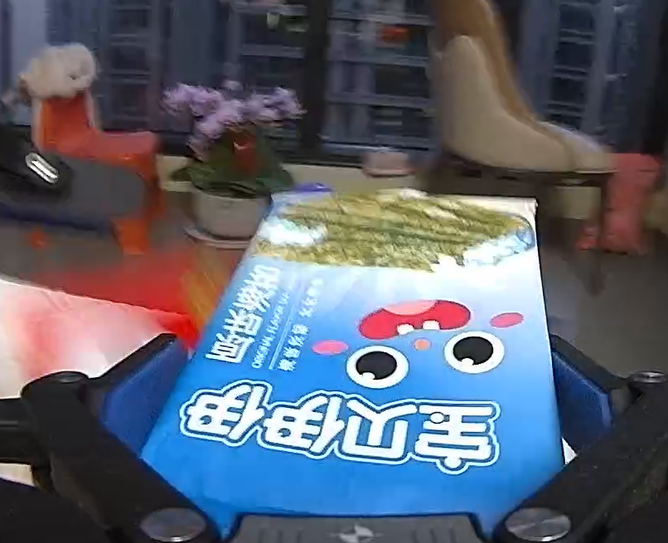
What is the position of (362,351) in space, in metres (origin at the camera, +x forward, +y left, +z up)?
(0.125, -0.006, -0.016)

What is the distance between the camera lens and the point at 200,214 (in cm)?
196.5

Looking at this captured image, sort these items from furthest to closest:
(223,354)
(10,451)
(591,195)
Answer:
(591,195) → (223,354) → (10,451)

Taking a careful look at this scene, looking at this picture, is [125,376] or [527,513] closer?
[527,513]

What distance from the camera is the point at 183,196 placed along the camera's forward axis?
82.79 inches

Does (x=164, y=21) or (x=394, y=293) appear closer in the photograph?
(x=394, y=293)

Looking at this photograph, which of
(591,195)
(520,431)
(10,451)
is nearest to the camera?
(10,451)

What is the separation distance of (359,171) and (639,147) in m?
1.101

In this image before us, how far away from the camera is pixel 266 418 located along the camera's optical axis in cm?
11.1

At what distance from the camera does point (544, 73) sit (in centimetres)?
210.1

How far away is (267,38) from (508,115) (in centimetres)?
103.7

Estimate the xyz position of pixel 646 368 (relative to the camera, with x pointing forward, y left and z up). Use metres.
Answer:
(1.372, -0.755, -0.254)

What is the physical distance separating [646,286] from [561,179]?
0.480 metres

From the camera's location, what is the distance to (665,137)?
80.51 inches

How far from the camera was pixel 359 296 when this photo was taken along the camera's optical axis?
140 mm

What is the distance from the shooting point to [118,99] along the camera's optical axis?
7.279 feet

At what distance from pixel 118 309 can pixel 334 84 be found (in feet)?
5.984

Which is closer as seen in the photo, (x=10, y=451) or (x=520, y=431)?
(x=10, y=451)

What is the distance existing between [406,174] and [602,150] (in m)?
0.700

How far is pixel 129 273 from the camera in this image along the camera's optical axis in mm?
1744

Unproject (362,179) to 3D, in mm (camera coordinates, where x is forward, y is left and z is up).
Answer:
(2109, -97, 314)

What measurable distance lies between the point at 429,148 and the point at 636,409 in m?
2.210

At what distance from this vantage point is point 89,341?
436 mm
